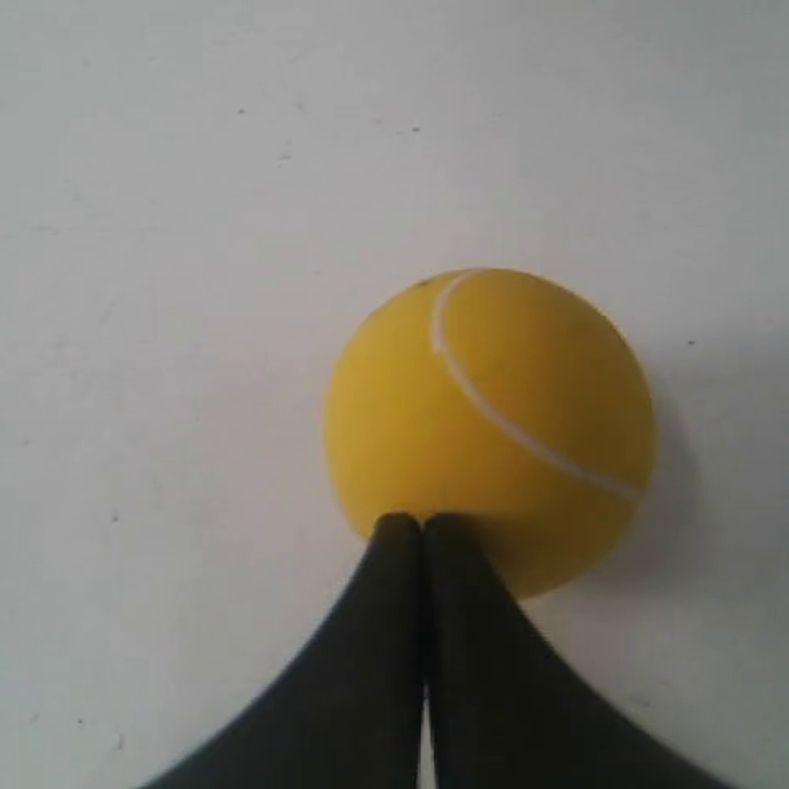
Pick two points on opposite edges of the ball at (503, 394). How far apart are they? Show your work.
Physical size ≈ 4.0 cm
Edge pixels: (457, 512), (547, 282)
Size in the image = sqrt((547 - 457)^2 + (512 - 282)^2) = 247 px
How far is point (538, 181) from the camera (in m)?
0.213
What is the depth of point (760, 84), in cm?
22.8
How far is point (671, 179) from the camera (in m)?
0.212
